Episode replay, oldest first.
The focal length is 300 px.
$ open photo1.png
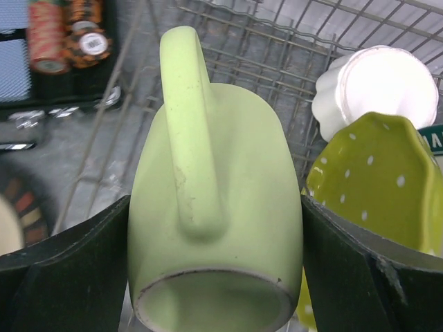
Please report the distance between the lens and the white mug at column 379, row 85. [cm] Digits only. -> 33.1
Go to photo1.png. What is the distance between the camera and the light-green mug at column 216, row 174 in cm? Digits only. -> 9.5
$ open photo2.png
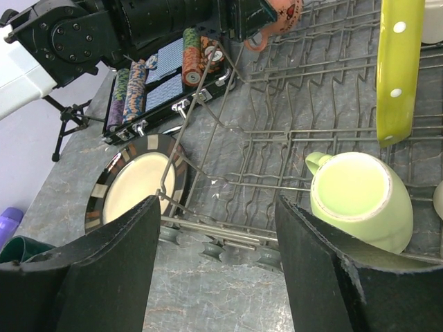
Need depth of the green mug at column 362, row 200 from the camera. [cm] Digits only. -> 21.6
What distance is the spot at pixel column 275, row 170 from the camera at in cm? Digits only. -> 40.0
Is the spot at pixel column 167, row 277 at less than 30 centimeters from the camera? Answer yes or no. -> No
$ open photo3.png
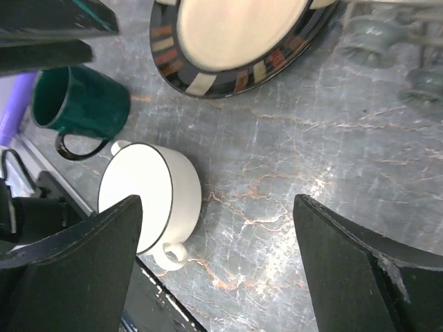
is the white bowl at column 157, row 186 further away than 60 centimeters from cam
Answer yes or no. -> No
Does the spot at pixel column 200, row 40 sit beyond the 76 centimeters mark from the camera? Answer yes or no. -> No
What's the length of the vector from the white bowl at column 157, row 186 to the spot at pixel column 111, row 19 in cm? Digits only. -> 14.2
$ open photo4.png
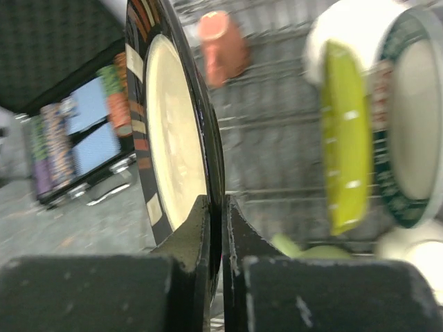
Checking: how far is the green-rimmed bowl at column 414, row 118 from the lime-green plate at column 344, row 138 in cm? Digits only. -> 11.2
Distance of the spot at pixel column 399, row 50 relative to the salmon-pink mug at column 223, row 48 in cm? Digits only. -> 21.8
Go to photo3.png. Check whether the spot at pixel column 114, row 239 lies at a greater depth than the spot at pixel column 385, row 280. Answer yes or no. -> Yes
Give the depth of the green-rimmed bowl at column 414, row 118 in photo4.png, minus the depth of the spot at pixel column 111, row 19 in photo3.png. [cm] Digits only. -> 11.1
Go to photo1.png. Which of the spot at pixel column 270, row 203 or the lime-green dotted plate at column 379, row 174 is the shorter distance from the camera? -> spot at pixel column 270, row 203
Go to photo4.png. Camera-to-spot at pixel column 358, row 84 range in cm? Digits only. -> 22.9
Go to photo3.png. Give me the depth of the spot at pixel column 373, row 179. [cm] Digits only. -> 22.0
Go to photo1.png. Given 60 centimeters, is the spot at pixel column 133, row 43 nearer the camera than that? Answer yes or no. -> Yes
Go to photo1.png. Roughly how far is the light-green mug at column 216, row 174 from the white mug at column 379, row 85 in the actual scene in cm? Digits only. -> 30.9
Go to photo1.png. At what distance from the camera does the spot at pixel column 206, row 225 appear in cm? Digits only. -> 8.9
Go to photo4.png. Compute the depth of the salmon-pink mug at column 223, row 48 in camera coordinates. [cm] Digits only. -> 42.0
